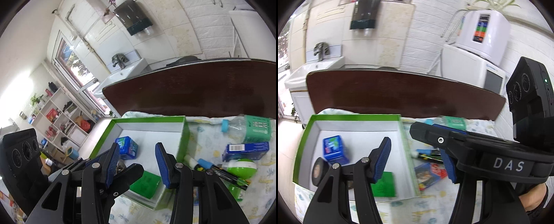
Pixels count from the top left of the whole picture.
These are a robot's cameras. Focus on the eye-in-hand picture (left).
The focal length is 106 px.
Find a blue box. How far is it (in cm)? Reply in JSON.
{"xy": [127, 145], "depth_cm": 28.3}
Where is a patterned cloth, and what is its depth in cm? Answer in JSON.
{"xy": [203, 135], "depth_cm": 22.5}
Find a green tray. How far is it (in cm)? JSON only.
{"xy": [148, 119], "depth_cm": 29.3}
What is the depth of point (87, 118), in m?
2.146
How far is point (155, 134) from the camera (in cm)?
31.7
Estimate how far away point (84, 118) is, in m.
2.100
